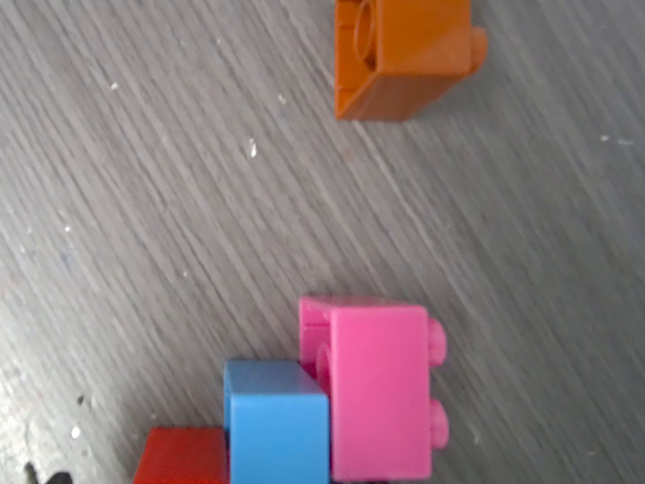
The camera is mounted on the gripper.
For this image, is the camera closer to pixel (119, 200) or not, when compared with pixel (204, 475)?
no
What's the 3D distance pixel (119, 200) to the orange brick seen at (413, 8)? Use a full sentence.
The Euclidean distance from pixel (119, 200) to the orange brick seen at (413, 8) measures 80 millimeters.
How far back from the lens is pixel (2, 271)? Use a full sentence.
Measured from the camera, pixel (2, 271) is 101 millimeters away.
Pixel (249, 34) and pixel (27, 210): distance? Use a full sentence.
The real-world distance between pixel (249, 34) and pixel (27, 210) is approximately 74 millimeters.
